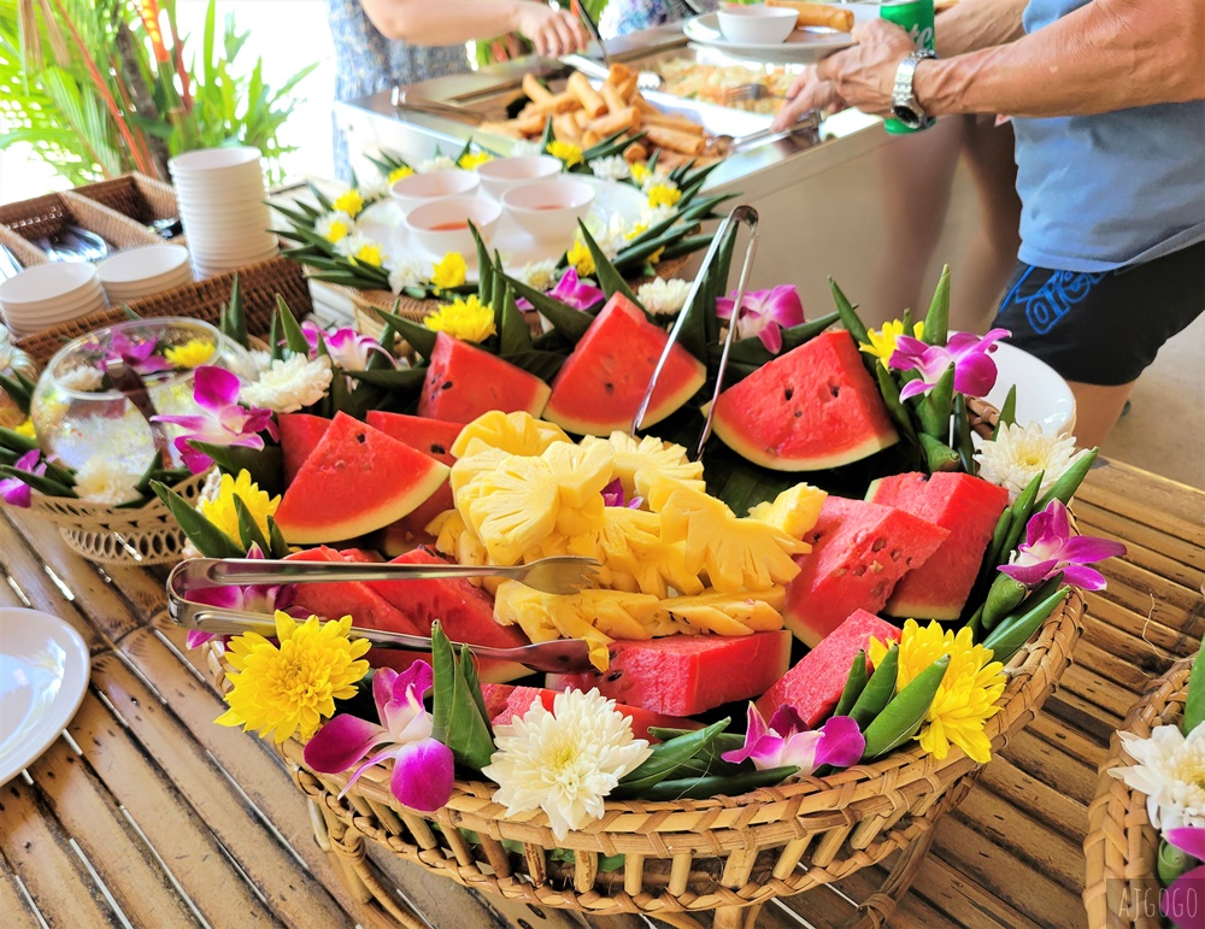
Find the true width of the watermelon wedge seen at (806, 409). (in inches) My estimate is 4.7 in.
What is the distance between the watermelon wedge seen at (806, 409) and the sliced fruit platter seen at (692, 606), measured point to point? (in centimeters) Straight line: 20.5 cm.
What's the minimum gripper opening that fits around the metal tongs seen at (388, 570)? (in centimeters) My estimate is 4.1 cm.
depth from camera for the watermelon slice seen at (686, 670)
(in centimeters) The watermelon slice seen at (686, 670) sits about 62.1 cm away.
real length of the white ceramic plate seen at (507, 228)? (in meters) 0.305 m or so.
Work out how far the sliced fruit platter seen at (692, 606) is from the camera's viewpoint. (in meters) The depth is 0.668 m.
